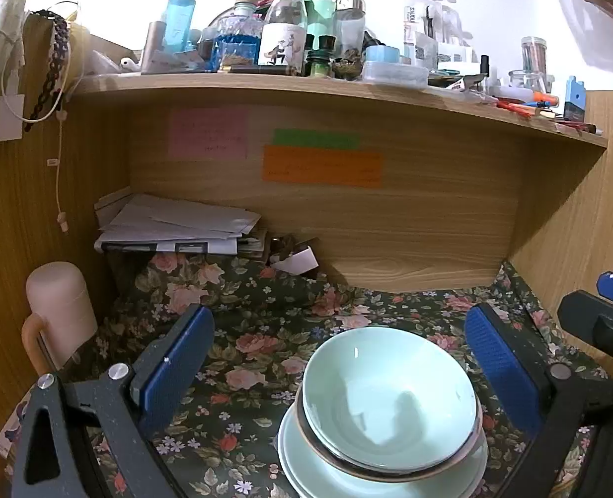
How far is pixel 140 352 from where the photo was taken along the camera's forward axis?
36.5cm

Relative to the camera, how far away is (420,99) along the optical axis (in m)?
0.265

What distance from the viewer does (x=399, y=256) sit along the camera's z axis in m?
0.569

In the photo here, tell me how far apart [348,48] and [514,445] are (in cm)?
52.1

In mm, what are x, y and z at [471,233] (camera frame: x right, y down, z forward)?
(332, -27, 554)

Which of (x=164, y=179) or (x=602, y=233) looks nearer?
(x=602, y=233)

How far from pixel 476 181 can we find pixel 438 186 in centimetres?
8.5

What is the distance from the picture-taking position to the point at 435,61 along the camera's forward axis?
0.377 metres

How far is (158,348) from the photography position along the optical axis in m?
0.080

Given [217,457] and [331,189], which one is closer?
[217,457]

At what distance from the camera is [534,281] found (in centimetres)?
47.2

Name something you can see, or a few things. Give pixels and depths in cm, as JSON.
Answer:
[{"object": "floral-clothed tabletop", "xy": [251, 326], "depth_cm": 45.0}, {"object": "dark-rimmed bowl", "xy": [390, 470], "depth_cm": 15.8}, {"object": "mint-green bowl", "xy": [390, 396], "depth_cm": 26.1}]

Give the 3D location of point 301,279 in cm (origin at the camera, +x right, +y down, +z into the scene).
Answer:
(-0.8, 4.7, 47.0)

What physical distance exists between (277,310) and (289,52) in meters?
0.376

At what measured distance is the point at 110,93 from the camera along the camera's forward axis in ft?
0.888

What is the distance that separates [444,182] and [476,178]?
73mm

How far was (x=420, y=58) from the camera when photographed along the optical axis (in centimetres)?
36.5

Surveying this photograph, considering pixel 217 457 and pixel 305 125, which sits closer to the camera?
pixel 217 457
